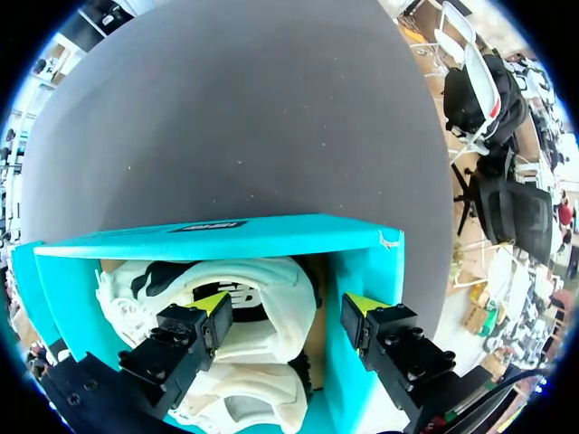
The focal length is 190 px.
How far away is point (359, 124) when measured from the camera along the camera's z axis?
21.0cm

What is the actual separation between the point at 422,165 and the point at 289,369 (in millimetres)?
319

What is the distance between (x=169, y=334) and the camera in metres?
0.054

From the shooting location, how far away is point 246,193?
8.24 inches

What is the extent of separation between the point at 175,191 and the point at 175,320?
0.610 ft

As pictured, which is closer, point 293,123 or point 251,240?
point 251,240

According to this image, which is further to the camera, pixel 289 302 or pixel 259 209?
pixel 259 209

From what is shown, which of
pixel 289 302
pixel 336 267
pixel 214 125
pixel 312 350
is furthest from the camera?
pixel 312 350

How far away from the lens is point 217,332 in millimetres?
81

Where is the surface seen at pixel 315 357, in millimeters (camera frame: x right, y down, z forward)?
(39, 195, 222)

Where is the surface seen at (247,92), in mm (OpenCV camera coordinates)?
(-51, -163, 199)

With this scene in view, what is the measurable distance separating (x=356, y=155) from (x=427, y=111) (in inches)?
6.98

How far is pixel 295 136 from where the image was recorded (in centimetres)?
20.7

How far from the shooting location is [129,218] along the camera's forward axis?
201 millimetres

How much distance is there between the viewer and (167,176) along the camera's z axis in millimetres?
201

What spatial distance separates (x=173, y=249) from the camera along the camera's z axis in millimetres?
72

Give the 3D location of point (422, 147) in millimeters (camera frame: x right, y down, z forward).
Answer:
(199, -109, 217)

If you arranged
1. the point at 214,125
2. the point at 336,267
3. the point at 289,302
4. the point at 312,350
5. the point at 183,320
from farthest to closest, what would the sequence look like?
the point at 312,350, the point at 214,125, the point at 336,267, the point at 289,302, the point at 183,320

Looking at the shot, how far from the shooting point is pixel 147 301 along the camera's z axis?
11.8 cm

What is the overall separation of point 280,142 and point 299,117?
4.1cm

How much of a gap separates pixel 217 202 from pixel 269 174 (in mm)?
67

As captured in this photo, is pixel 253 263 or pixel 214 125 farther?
pixel 214 125

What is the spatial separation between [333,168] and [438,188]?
178 millimetres
